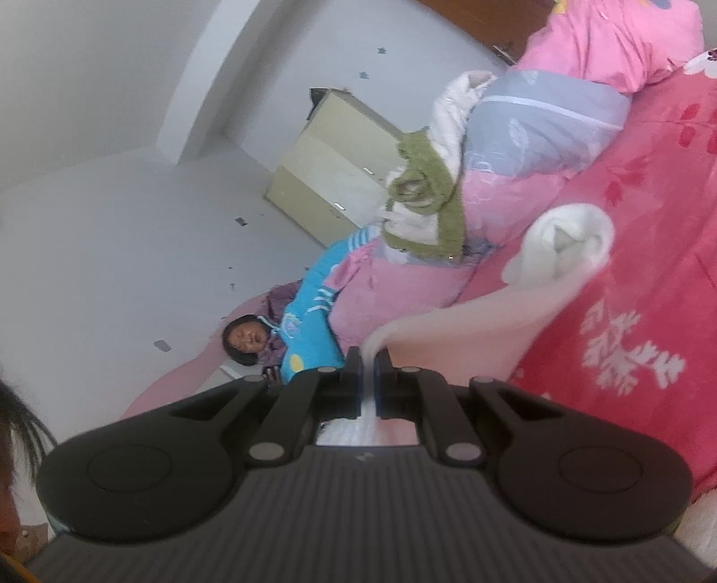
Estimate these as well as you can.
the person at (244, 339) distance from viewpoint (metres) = 1.45
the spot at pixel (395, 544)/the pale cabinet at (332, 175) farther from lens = pale cabinet at (332, 175)
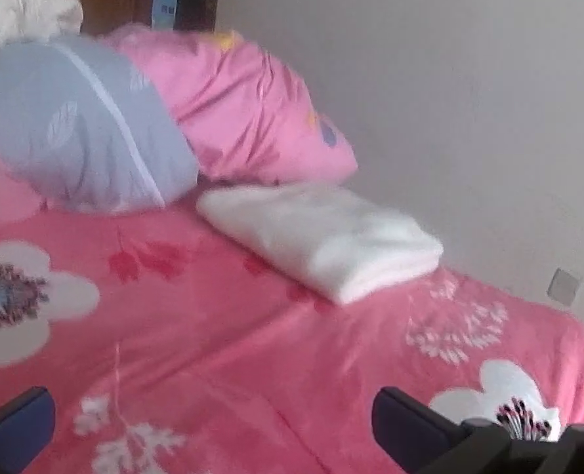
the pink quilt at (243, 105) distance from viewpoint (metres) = 0.79
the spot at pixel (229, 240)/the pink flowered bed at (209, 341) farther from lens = spot at pixel (229, 240)
